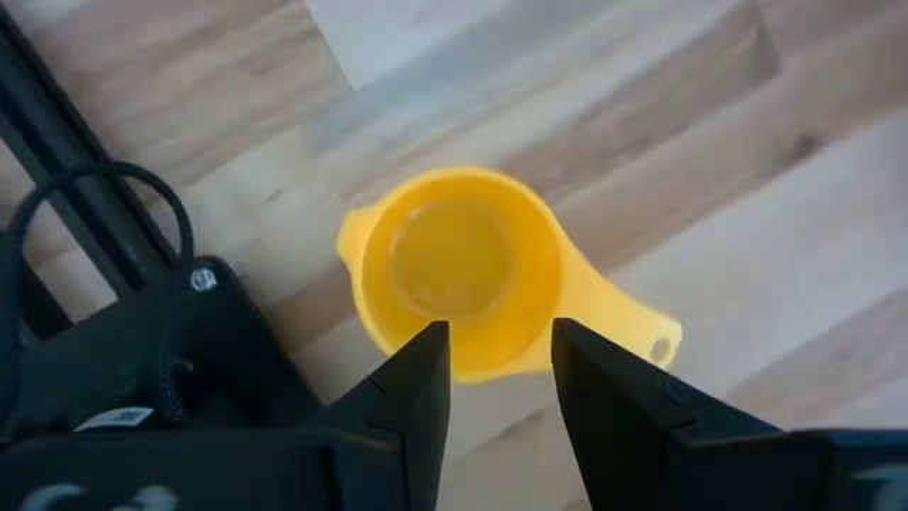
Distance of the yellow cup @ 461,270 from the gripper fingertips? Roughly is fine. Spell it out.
Ten centimetres.
